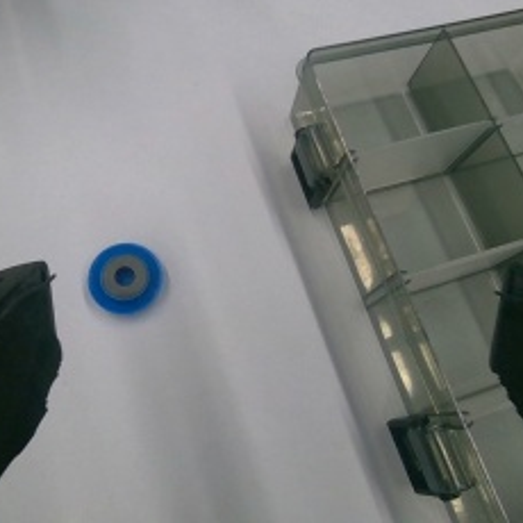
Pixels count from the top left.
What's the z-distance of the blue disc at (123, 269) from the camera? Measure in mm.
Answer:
196 millimetres
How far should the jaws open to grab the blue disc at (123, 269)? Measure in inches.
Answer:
1.1 inches
